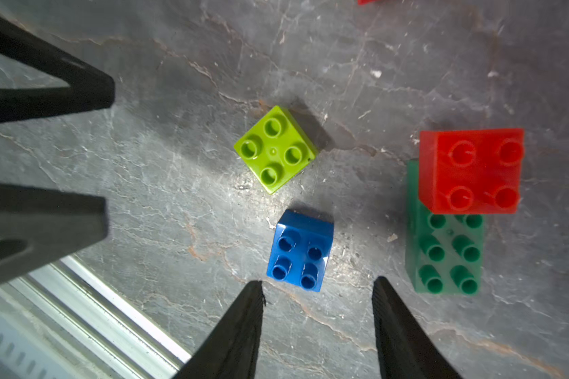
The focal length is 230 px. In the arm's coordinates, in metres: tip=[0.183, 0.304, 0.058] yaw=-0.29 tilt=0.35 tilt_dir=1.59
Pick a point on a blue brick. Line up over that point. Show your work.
Blue brick: at (301, 248)
Spot straight below the gripper: (322, 264)
Offset right in the image ~ -0.012 m
Offset up in the image ~ 0.007 m
Image right, in the arm's axes = (cos(yaw), sin(yaw)) = (cos(-0.29), sin(-0.29)) = (0.958, -0.286)
Image up, in the arm's axes = (-sin(yaw), cos(yaw)) = (0.286, 0.958)
Move = offset right * image right + offset up * image up = -0.012 * (0.958, -0.286) + 0.007 * (0.286, 0.958) = (-0.009, 0.010) m
Goal = tip + move = (0.183, 0.304) + (-0.009, 0.010) = (0.174, 0.314) m
Length of the move = sqrt((-0.009)**2 + 0.010**2) = 0.013 m
Lined up before the move (within 0.02 m)? 0.013 < 0.02, so yes
